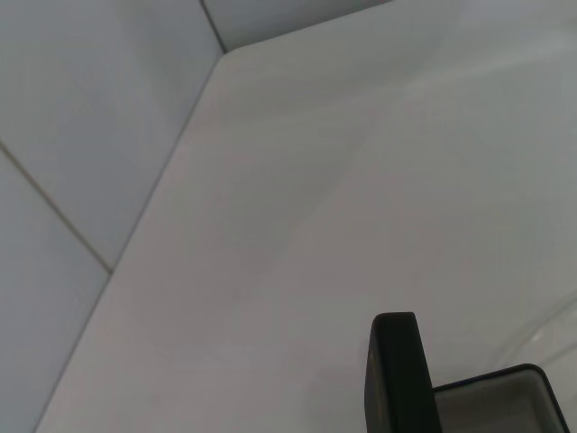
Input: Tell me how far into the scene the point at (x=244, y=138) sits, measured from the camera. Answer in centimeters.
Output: Estimated at 56.5 centimeters.
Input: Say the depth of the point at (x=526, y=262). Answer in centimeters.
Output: Around 33.4 centimeters.
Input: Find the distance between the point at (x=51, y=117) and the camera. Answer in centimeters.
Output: 44.3 centimeters or so.
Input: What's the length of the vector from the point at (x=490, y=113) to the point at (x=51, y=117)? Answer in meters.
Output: Just about 0.352 meters.
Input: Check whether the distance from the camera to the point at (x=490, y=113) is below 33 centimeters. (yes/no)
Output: no
